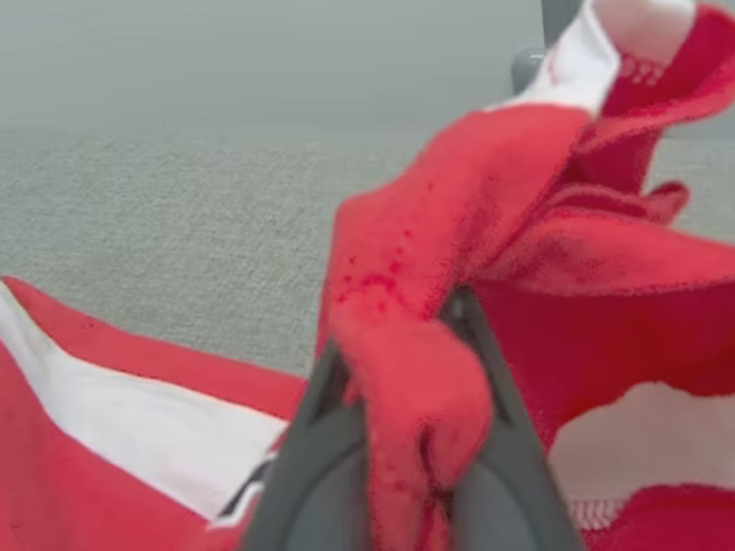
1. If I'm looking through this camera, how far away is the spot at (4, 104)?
~82.7 centimeters
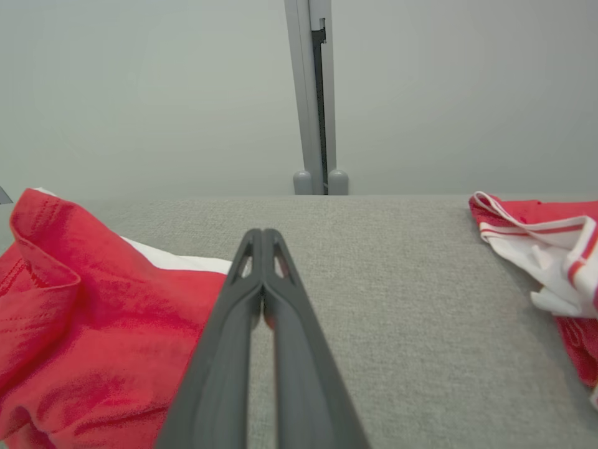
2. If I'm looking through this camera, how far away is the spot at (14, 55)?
~55.8 centimeters
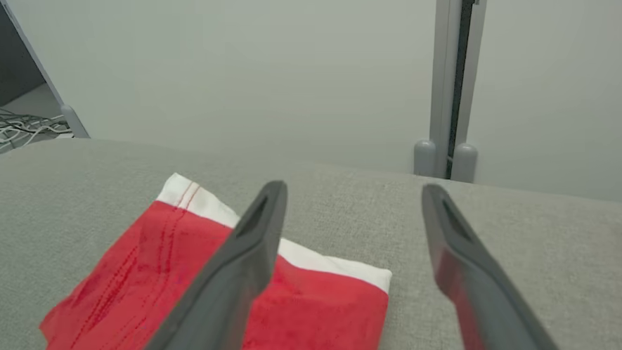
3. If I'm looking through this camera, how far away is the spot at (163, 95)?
~82.1 centimeters
